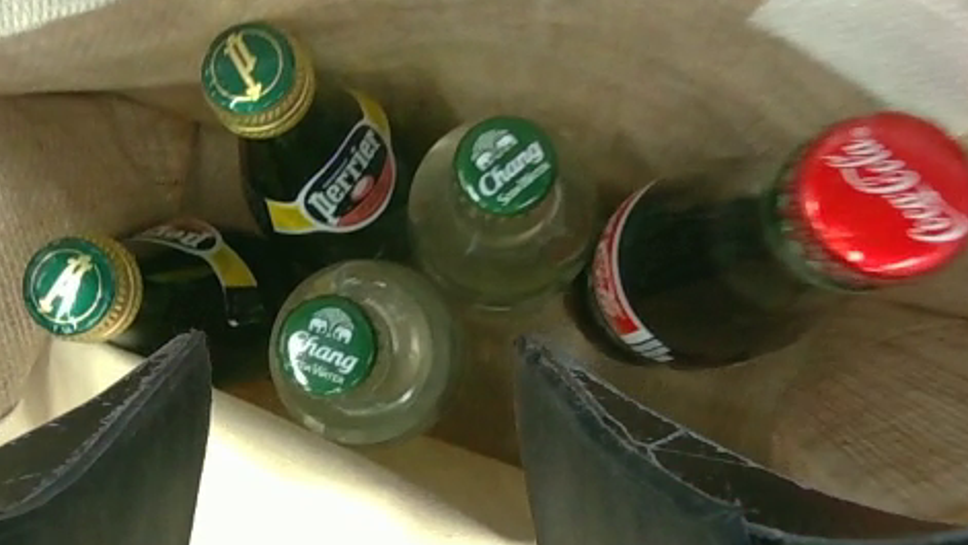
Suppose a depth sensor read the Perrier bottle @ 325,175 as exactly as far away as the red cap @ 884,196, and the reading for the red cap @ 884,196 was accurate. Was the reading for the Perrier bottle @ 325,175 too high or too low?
Too low.
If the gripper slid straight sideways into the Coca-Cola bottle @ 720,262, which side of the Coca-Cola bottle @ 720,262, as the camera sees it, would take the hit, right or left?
Left.
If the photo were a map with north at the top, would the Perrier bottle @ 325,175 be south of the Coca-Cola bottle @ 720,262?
No.
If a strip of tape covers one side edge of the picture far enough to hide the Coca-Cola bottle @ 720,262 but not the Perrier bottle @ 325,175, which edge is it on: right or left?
Right.
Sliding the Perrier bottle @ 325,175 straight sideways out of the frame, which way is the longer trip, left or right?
Right.
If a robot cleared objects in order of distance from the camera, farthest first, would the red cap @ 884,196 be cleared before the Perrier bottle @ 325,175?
No.
